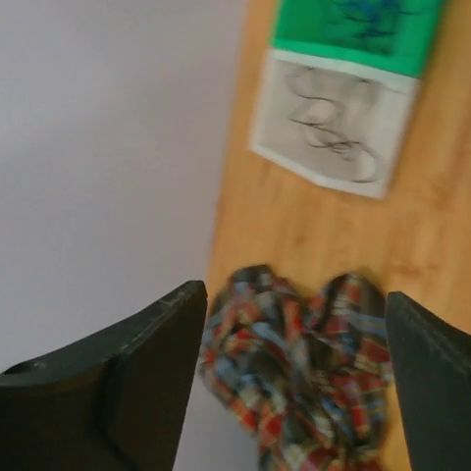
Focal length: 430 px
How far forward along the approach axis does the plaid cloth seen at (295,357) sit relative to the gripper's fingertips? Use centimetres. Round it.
13 centimetres
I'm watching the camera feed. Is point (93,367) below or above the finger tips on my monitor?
below
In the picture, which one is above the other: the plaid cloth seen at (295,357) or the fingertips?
the fingertips
